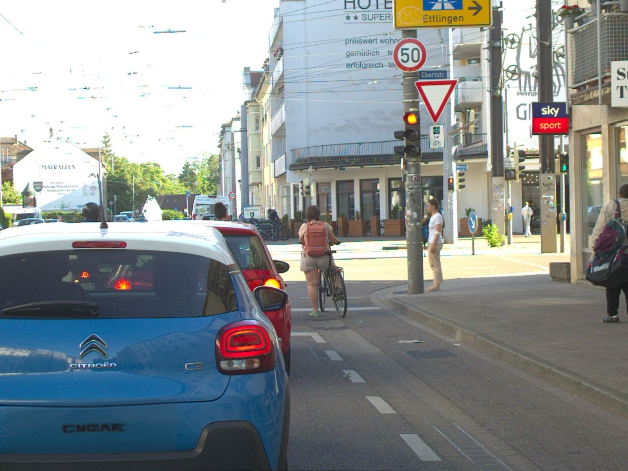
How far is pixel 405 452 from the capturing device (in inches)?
343

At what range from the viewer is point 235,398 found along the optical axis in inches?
222

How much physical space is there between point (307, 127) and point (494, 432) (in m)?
65.0

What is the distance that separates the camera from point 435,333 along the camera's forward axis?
1727cm

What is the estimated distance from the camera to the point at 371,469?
26.9 ft

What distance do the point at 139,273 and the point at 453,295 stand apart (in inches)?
670

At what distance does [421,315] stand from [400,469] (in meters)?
11.4

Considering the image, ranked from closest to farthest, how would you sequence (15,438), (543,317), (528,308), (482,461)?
(15,438), (482,461), (543,317), (528,308)

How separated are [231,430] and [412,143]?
6919 centimetres

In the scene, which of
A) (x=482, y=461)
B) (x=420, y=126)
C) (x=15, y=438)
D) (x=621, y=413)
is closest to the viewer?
(x=15, y=438)

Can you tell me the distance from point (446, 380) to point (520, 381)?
728 millimetres

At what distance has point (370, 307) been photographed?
21631 mm

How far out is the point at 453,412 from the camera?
1063 cm

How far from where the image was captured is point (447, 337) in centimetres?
1655

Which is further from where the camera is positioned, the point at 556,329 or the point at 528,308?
the point at 528,308

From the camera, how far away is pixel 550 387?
38.2 ft

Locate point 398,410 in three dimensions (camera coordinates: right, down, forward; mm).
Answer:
(663, 1372, 10627)

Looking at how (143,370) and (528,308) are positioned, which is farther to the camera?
(528,308)

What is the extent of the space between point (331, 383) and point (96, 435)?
22.5 feet

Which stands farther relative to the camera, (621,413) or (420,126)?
(420,126)

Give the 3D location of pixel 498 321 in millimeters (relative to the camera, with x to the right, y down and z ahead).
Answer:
(2337, 1077, 17061)

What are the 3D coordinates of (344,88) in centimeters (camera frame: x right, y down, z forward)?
(168, -800, 7394)

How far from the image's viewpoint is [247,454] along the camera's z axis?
555 cm
